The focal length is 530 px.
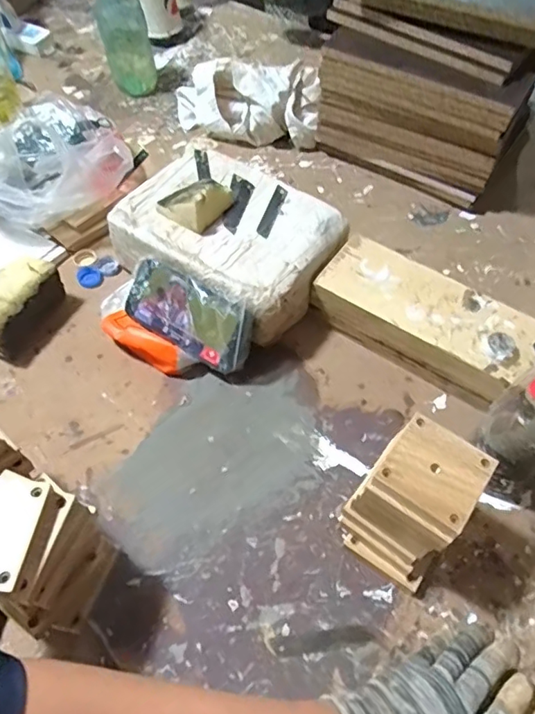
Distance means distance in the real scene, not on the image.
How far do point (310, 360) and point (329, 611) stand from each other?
0.989 ft

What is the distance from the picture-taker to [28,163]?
29.52 inches

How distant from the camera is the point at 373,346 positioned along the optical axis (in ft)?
2.26

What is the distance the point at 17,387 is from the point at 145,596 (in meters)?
0.30

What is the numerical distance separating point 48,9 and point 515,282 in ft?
3.78

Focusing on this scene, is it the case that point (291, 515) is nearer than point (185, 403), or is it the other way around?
point (291, 515)

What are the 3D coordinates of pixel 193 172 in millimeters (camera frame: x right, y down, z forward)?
(-104, -259, 744)

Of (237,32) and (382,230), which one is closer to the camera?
(382,230)

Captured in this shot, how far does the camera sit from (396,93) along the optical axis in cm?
75.7

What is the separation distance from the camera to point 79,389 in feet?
2.14

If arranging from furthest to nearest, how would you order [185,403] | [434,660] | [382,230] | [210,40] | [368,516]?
[210,40], [382,230], [185,403], [368,516], [434,660]

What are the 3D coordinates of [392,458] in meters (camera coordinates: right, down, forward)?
(0.112, 0.091, 0.474)

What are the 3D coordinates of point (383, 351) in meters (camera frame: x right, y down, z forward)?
(0.150, -0.008, 0.687)

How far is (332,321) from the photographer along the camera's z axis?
27.66 inches

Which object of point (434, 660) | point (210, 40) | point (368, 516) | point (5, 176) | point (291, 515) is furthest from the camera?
point (210, 40)

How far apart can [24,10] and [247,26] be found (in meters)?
0.48

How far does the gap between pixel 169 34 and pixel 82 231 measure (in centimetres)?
54.1

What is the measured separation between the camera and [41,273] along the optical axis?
26.65 inches

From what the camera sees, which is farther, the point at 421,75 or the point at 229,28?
the point at 229,28

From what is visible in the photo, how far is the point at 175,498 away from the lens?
0.58m

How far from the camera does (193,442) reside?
24.45 inches

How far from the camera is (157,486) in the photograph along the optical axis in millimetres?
585

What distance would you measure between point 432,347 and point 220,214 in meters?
0.31
